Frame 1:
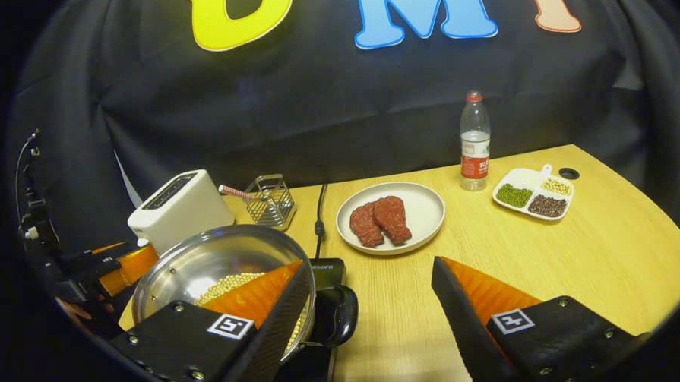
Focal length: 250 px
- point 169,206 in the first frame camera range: 35 cm
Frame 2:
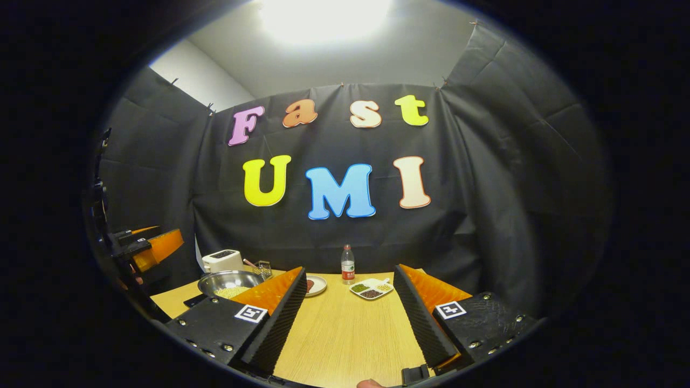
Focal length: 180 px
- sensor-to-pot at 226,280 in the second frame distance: 51 cm
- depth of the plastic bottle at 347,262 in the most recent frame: 72 cm
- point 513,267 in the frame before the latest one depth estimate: 28 cm
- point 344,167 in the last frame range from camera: 90 cm
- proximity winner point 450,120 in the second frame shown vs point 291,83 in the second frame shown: Point 450,120 in the second frame shown
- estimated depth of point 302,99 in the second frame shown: 99 cm
